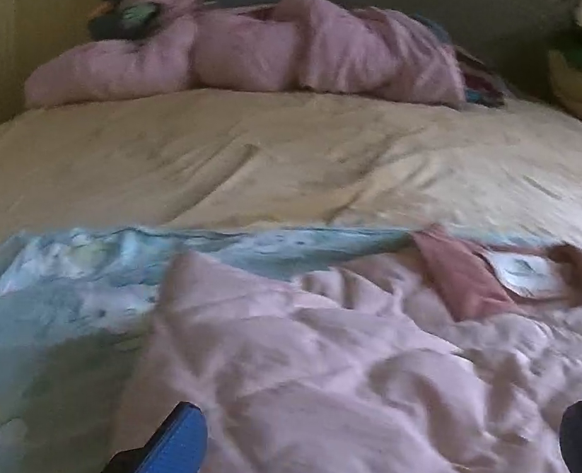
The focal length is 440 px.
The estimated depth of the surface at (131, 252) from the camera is 469 millimeters.
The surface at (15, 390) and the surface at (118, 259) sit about 189 millimeters from each other.
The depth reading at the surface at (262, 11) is 1294 millimeters.
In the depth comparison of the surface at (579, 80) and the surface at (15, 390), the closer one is the surface at (15, 390).
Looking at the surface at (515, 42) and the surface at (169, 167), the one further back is the surface at (515, 42).
